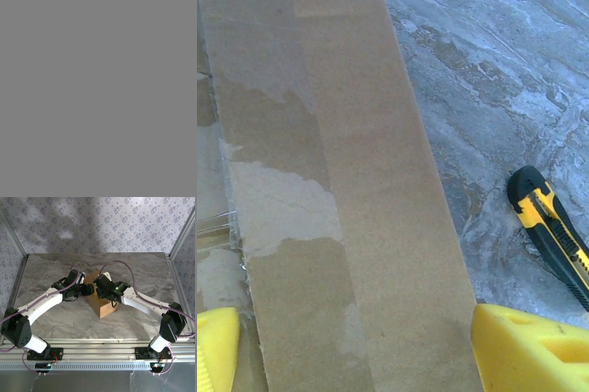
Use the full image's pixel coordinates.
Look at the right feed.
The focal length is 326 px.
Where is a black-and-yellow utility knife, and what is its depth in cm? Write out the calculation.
Location: (562, 242)
Endpoints: (546, 263), (582, 241)
Span in the image = √((582 − 546)² + (263 − 241)²) = 42 px
Real span ≈ 3.6 cm
Depth = focal length × real span ÷ span in the image = 326 × 3.6 ÷ 42 = 27.9 cm
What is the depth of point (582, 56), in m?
0.342
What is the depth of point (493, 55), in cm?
32.6
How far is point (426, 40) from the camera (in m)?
0.319
